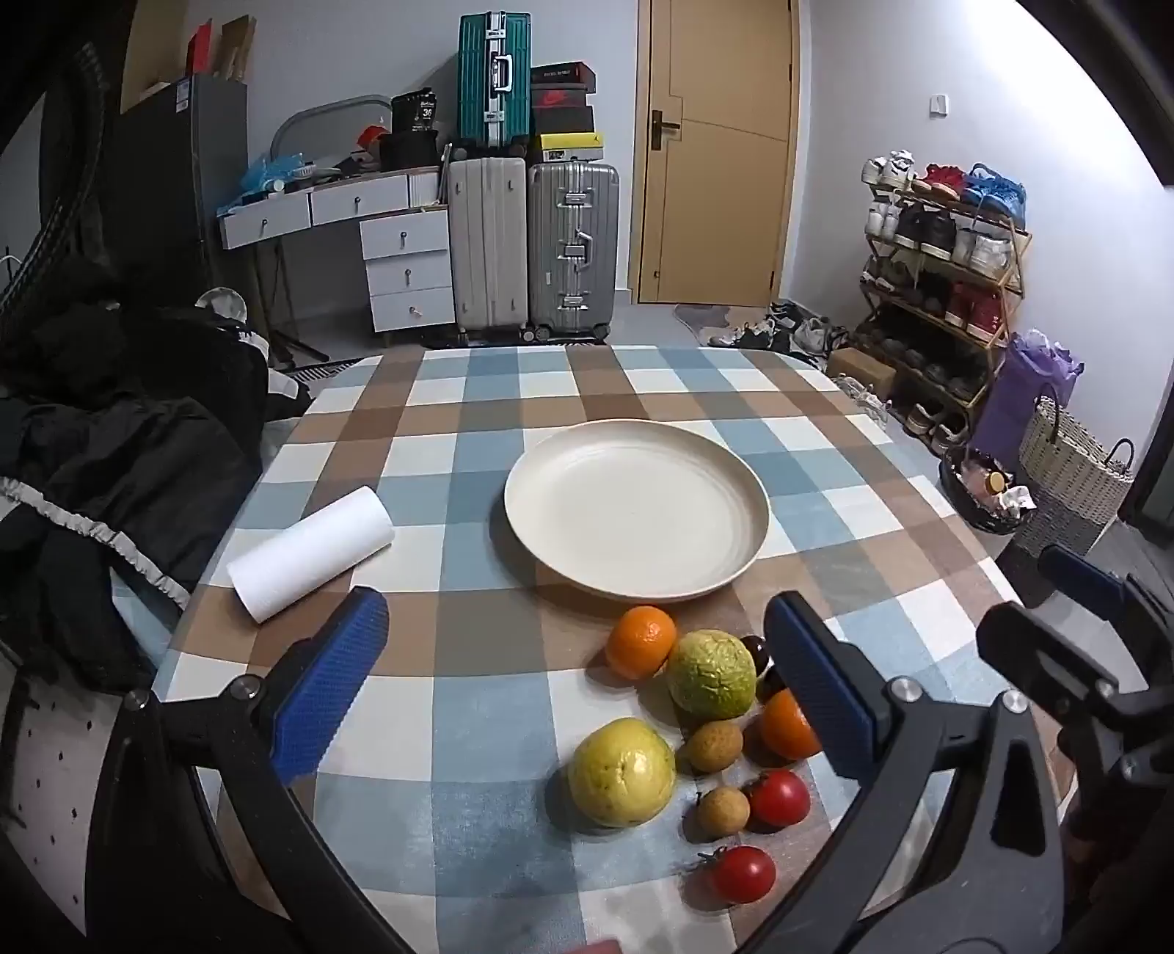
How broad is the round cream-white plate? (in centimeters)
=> It measures about 19.5cm.
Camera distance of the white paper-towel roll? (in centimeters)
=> Estimated at 26.3cm.
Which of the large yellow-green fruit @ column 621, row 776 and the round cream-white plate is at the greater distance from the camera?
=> That would be the round cream-white plate.
